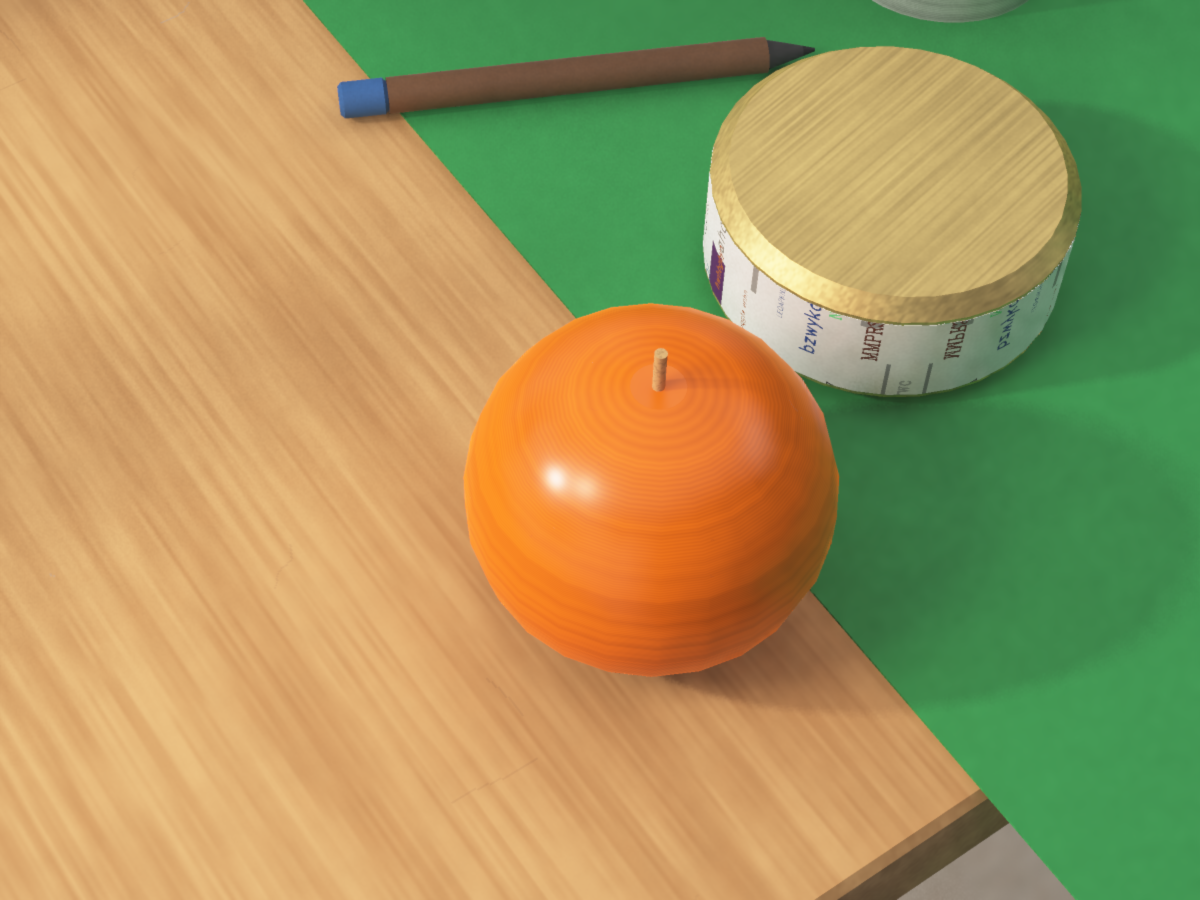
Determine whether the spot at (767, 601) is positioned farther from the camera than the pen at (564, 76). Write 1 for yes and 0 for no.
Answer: 0
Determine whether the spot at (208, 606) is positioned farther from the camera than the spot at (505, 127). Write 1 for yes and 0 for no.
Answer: 0
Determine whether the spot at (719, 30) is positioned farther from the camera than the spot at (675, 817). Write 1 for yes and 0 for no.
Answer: 1
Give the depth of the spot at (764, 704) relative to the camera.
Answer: 455 mm
